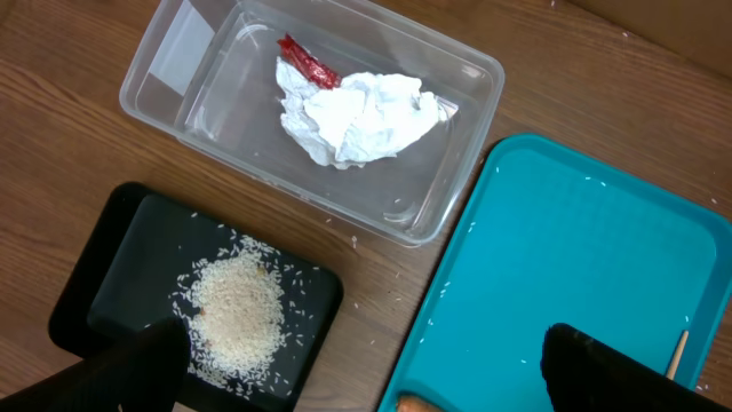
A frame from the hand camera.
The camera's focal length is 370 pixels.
Say whether the arm needs to shift left or right to align with the teal tray at (583, 250).
Answer: right
Say whether the arm needs to shift left or right to align with the black tray at (151, 236).
Answer: left
Approach-axis distance from fingertips to the black tray at (151, 236), please. Don't use digits.
Answer: two hundred ninety-four millimetres
Would the teal tray at (583, 250) remain out ahead of the end effector after it moves 640 millimetres forward?
Answer: no
